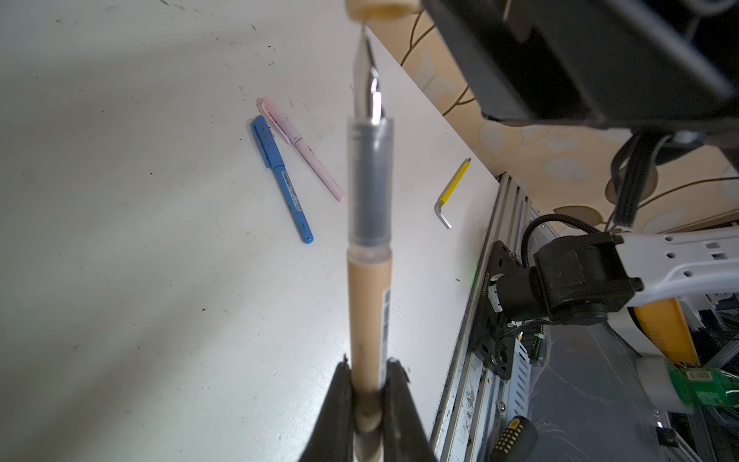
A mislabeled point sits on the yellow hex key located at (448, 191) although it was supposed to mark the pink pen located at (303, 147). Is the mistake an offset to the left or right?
right
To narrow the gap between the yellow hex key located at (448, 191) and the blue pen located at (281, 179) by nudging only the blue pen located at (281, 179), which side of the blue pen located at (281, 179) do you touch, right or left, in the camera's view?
left
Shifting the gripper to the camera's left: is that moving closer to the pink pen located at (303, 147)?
yes
